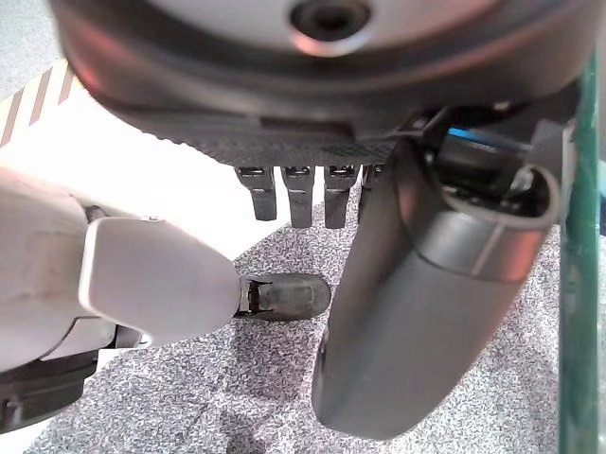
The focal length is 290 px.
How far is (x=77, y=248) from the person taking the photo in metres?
0.097

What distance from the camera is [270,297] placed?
40.3cm

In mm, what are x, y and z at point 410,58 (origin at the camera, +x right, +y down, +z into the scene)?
(15, -28, 45)

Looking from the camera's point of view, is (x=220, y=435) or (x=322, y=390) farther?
(x=220, y=435)

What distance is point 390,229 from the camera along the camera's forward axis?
2.38 inches

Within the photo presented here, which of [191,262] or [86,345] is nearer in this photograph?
[86,345]

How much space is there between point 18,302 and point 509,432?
556 mm

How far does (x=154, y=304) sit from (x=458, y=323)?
127 mm

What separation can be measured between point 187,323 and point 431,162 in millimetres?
157

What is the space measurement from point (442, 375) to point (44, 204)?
0.124 meters

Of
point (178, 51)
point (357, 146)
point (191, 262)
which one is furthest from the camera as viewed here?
point (191, 262)

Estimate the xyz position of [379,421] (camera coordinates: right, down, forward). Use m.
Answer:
(0.018, 0.051, 0.081)

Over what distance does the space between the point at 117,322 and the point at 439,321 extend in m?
0.119

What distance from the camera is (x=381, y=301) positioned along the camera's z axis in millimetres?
62

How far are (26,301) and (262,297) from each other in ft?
1.065

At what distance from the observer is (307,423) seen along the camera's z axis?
1.332 feet

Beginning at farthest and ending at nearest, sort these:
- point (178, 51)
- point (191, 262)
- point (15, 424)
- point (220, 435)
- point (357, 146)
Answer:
point (220, 435) > point (191, 262) > point (15, 424) > point (357, 146) > point (178, 51)

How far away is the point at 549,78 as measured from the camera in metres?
0.049

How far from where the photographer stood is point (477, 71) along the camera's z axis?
46 mm

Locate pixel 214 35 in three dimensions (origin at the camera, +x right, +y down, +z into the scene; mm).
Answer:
(-15, -31, 43)

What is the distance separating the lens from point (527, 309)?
0.444m

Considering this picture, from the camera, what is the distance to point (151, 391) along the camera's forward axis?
0.421 meters

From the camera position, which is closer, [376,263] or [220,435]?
[376,263]
